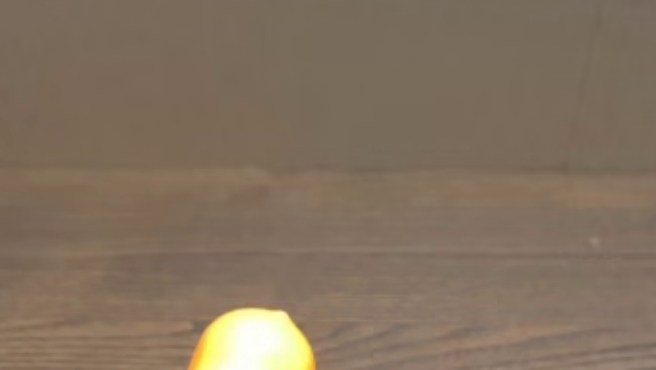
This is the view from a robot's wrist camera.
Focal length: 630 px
The actual distance between the spot at pixel (451, 266) and the spot at pixel (629, 26) is close to 28.2 cm.
The distance from the camera to the spot at pixel (602, 241) is 49.9 cm.
The z-distance from the camera to the spot at pixel (531, 256) is 47.6 cm.
